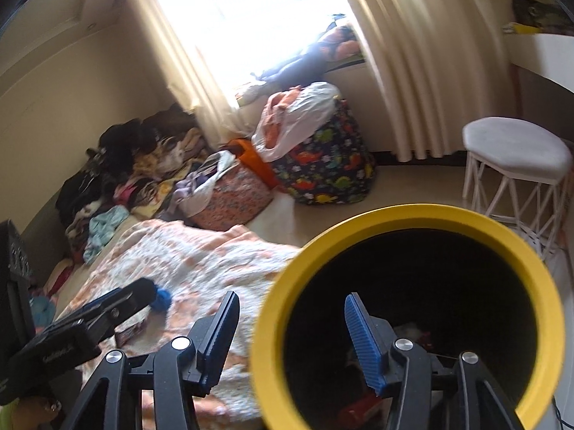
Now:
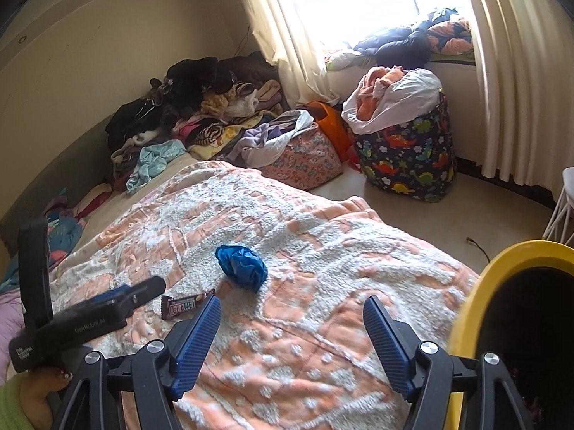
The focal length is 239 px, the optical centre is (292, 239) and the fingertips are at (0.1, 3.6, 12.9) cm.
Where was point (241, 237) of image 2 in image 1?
[159, 278]
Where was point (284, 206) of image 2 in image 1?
[186, 247]
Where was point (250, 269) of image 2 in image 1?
[156, 297]
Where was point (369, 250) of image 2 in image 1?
[235, 265]
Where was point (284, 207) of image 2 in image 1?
[186, 249]
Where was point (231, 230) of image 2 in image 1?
[153, 275]
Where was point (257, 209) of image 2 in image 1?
[169, 254]
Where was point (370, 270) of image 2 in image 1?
[232, 279]
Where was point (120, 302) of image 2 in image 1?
[88, 324]
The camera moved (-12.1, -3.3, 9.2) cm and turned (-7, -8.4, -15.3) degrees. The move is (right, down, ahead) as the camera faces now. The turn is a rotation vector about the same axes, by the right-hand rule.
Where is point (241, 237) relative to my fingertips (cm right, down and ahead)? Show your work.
Same point in image 1: (159, 278)
Lens distortion: too large to triangulate
Estimated depth ≈ 33.7 cm
Right of the camera = (x − centre x) × depth ÷ focal length = (241 − 292) × 33.7 ÷ 239 = -7.2 cm
Down from the camera = (y − centre y) × depth ÷ focal length = (237 − 239) × 33.7 ÷ 239 = -0.3 cm
From the fingertips = (right, down, depth) − fingertips = (-7.2, -0.3, 33.7) − (0.1, 3.6, 12.9) = (-7.3, -3.9, 20.8) cm
Between the fingers? no
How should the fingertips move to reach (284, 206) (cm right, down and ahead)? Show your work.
Same point in image 1: (186, 247)
Lens distortion: too large to triangulate
Estimated depth ≈ 36.6 cm
Right of the camera = (x − centre x) × depth ÷ focal length = (284 − 292) × 36.6 ÷ 239 = -1.2 cm
Down from the camera = (y − centre y) × depth ÷ focal length = (206 − 239) × 36.6 ÷ 239 = -5.1 cm
From the fingertips = (right, down, depth) − fingertips = (-1.2, -5.1, 36.6) − (0.1, 3.6, 12.9) = (-1.3, -8.7, 23.7) cm
Between the fingers? no
